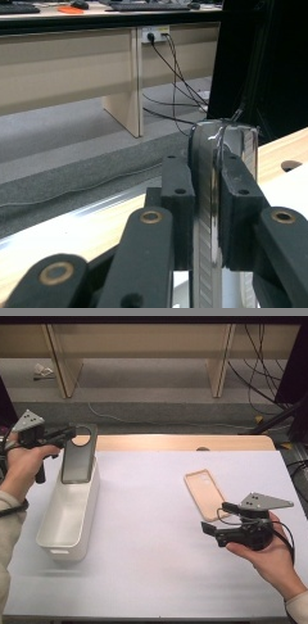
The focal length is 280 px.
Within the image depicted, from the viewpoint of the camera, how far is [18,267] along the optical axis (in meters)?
0.339

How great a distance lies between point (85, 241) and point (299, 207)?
0.964 ft

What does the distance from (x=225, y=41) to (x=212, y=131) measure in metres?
1.391

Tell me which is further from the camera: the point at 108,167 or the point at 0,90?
the point at 108,167

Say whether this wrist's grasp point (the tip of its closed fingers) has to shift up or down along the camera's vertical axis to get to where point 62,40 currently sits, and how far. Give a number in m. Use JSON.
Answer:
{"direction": "up", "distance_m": 0.541}

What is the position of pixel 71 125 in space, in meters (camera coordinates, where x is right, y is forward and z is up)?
(-0.570, 1.992, 0.201)

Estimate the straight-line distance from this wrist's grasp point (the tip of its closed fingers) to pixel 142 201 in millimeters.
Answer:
318

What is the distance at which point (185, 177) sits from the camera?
0.297 feet

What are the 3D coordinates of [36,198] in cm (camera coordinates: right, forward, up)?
(-56.4, 139.3, -21.4)

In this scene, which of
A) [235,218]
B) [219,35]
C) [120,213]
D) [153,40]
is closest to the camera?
[235,218]

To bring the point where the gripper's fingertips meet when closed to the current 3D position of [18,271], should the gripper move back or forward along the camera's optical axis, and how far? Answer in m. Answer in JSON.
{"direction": "forward", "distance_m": 0.222}

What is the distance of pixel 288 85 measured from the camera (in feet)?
4.172

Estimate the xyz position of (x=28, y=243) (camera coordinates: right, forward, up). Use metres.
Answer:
(-0.160, 0.370, -0.115)

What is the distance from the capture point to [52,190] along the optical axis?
1.434m

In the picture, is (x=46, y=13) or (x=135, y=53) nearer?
(x=46, y=13)

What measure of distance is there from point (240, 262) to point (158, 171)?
4.824 feet

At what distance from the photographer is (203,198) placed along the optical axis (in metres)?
0.096

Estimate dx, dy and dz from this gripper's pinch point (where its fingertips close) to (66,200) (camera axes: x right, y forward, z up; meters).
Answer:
(-0.440, 1.272, -0.219)

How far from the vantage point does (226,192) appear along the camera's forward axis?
0.083m

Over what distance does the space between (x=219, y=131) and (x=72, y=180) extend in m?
1.470

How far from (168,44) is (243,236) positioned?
1.606 m

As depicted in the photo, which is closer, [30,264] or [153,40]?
[30,264]

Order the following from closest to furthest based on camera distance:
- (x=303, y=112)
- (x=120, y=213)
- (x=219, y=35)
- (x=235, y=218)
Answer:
1. (x=235, y=218)
2. (x=120, y=213)
3. (x=303, y=112)
4. (x=219, y=35)

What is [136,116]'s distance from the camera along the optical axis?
173.7 cm

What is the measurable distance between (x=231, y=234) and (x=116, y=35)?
1.514 m

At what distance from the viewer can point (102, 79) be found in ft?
5.016

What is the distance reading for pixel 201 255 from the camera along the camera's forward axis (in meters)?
0.094
